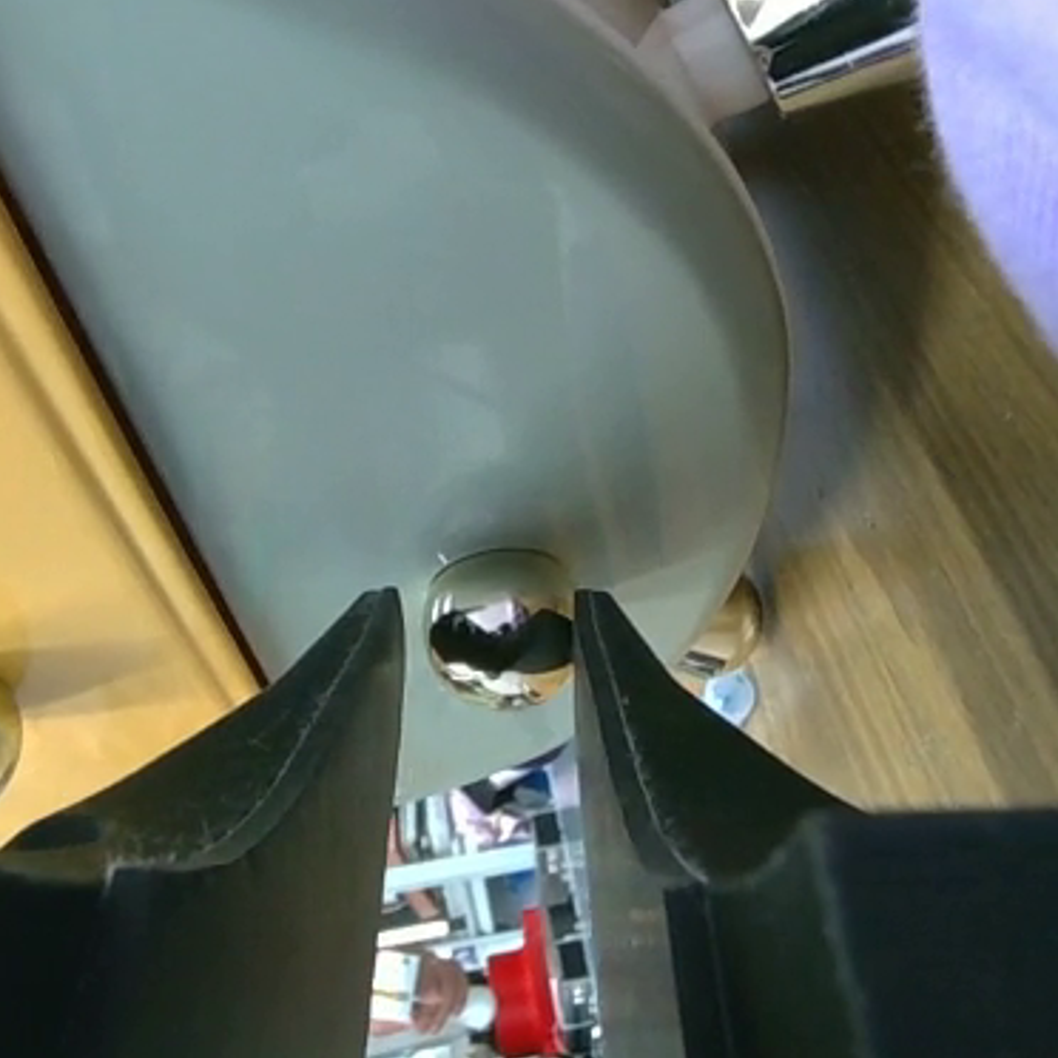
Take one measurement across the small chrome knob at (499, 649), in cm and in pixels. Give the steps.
Physical span ≈ 2.1 cm
Opposite edges: (499, 553), (499, 706)
Apparent span = 706 - 553 = 153 px
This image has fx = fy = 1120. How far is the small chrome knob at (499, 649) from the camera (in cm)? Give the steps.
Distance = focal length * physical span / apparent span = 1120 * 2.1 / 153 = 15.4 cm
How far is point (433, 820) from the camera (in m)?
2.267
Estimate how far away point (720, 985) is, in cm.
4.9
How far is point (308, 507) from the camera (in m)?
0.132
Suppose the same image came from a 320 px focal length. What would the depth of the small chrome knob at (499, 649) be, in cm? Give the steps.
Distance = focal length * physical span / apparent span = 320 * 2.1 / 153 = 4.4 cm
